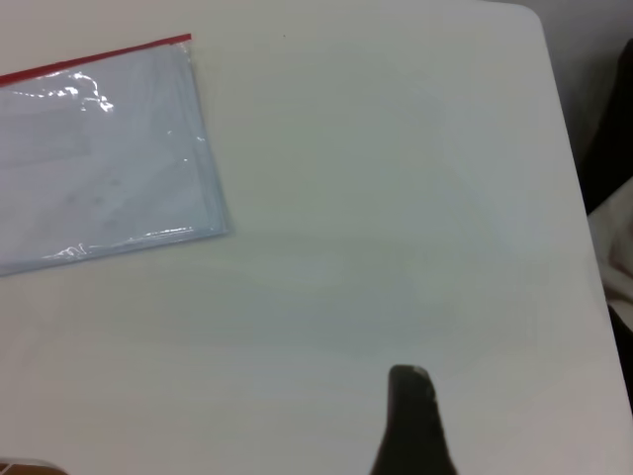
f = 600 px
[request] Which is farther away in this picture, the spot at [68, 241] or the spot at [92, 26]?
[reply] the spot at [92, 26]
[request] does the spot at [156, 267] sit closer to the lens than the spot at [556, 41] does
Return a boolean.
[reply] true
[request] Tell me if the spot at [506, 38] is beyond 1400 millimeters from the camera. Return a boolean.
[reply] false
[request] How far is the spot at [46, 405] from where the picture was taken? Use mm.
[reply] 452 millimeters
